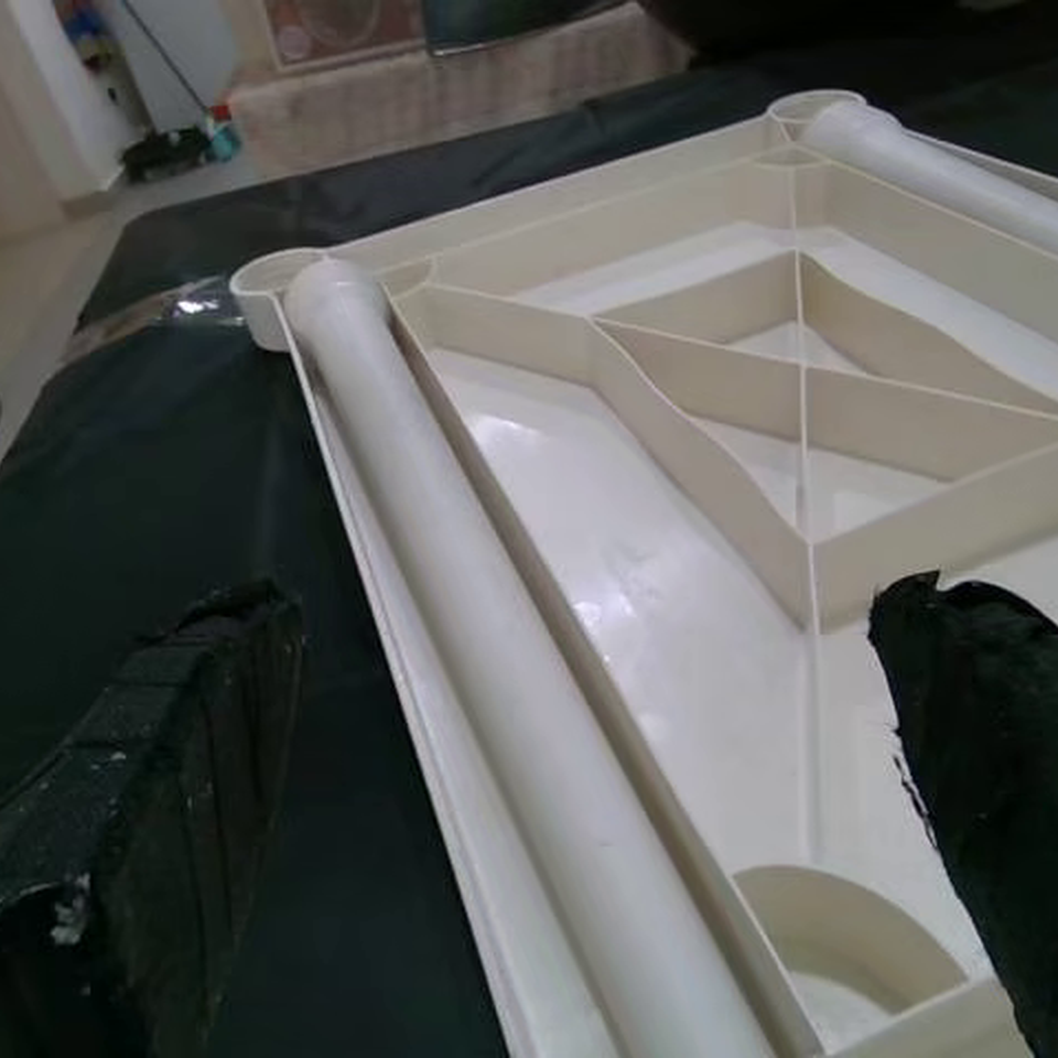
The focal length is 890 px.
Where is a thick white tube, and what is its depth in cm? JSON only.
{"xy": [673, 1001], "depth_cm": 16.9}
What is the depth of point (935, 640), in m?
0.089
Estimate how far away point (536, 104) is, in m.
0.939
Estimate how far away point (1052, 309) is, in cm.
33.1
